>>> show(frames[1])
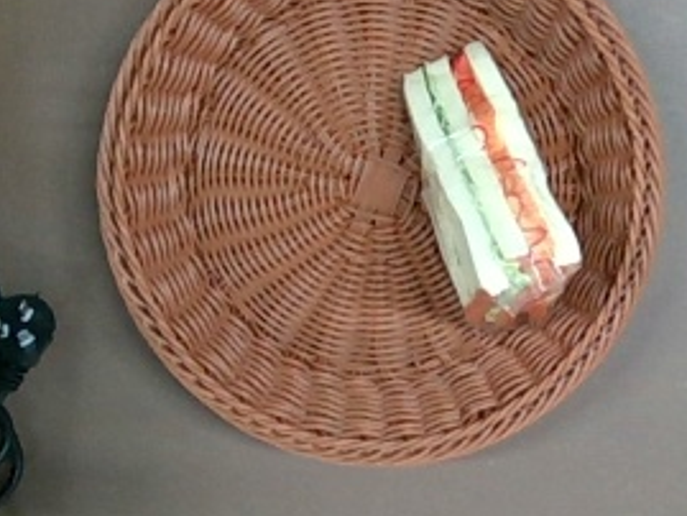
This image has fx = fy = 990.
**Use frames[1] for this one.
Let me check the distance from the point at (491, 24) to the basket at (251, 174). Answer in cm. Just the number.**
15.3

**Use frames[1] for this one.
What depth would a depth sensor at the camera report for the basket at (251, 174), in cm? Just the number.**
55.4

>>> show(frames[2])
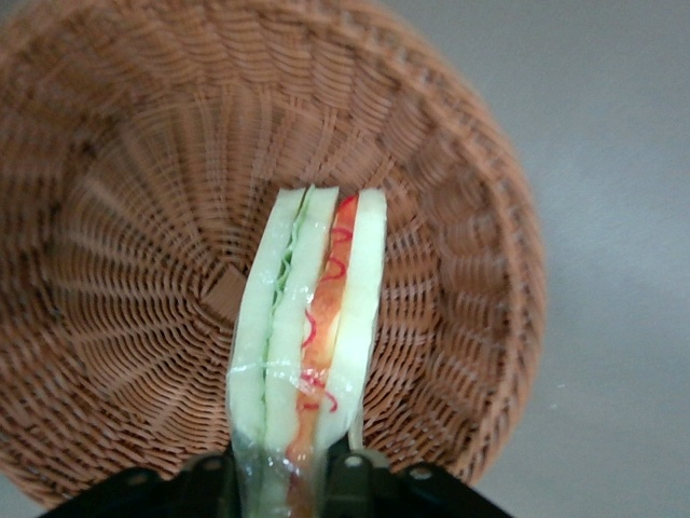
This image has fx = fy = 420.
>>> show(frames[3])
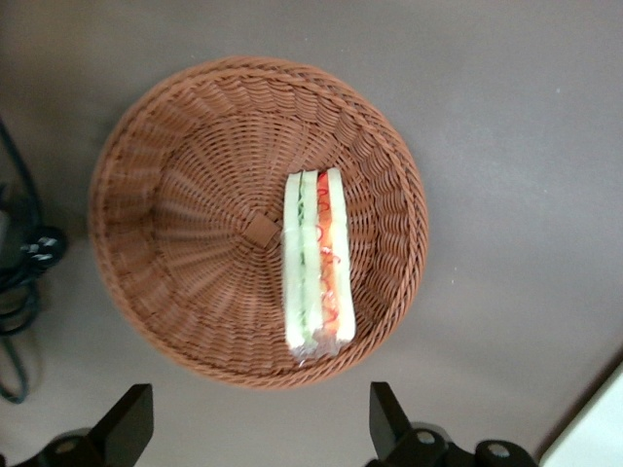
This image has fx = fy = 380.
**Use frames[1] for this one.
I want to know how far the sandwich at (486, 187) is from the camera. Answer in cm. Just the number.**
46.6

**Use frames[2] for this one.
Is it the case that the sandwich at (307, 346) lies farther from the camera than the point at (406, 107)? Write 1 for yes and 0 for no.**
0

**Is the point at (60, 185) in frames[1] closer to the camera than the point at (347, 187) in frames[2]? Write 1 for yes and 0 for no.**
0

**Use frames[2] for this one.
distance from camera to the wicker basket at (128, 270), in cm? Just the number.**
21.4

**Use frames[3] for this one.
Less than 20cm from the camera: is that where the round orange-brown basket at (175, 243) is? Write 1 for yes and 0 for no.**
0

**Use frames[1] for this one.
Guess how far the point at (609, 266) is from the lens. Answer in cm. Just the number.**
51.6

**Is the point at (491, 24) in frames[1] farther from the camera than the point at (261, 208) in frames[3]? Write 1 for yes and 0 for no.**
1

